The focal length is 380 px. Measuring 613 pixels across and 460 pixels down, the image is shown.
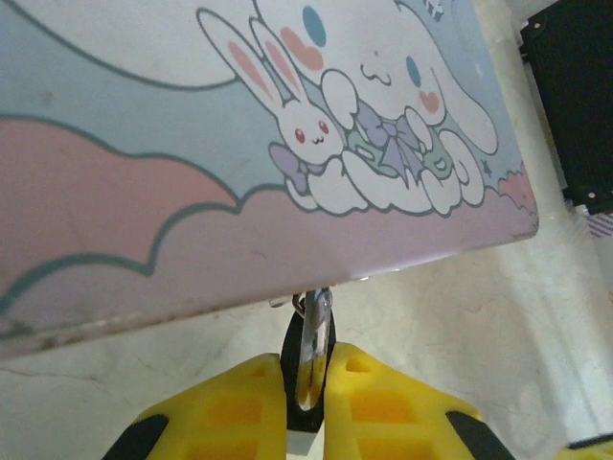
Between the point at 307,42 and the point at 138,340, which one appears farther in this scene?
the point at 138,340

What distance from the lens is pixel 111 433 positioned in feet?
0.312

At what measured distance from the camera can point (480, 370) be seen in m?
0.232

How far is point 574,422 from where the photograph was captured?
1.055ft

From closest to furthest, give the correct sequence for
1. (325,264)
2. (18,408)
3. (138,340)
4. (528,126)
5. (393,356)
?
1. (325,264)
2. (18,408)
3. (138,340)
4. (393,356)
5. (528,126)

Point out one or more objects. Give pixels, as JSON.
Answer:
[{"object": "pastel cartoon tin", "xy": [192, 144]}]

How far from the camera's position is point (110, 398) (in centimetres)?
9.7

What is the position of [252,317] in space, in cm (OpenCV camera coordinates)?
(-1.7, 3.0, 13.2)

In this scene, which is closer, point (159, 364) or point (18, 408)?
point (18, 408)

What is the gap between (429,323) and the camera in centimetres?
20.7

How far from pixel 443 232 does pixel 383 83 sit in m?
0.033

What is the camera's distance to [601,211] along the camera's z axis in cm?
48.0

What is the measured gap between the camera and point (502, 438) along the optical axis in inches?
9.04

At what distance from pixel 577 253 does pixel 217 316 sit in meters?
0.530

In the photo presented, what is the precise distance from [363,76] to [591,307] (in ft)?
1.758

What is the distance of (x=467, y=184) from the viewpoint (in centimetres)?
9.0

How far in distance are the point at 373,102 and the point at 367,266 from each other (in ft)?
0.106

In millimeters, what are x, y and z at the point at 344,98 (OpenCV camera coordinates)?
(8, -23, 66)
